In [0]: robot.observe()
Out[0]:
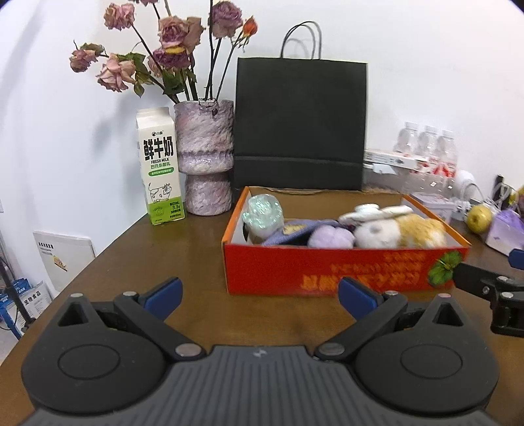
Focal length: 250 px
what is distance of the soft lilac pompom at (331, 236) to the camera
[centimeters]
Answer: The depth is 29.5 centimetres.
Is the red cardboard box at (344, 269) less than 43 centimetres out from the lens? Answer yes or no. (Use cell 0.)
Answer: yes
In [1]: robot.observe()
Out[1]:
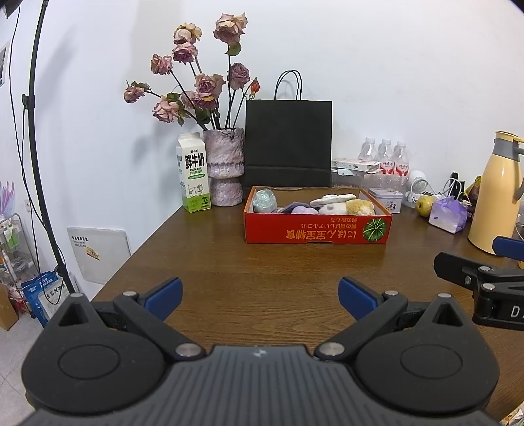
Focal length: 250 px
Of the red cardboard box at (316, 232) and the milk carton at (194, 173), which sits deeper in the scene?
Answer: The milk carton is deeper.
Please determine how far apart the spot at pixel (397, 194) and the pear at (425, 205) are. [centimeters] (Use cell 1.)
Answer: It's about 9.8 centimetres.
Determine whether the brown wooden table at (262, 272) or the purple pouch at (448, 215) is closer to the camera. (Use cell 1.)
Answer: The brown wooden table is in front.
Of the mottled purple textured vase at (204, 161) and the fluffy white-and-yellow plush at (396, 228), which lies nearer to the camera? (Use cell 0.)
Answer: It's the fluffy white-and-yellow plush.
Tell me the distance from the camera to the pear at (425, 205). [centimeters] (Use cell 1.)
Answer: The pear at (425, 205) sits about 63.4 centimetres away.
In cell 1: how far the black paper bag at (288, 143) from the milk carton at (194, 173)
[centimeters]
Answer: roughly 28.9 centimetres
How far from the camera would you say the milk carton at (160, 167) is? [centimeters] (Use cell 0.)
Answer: 44.1 centimetres or so.
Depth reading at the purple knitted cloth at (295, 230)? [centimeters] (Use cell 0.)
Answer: Roughly 32.4 centimetres from the viewpoint.
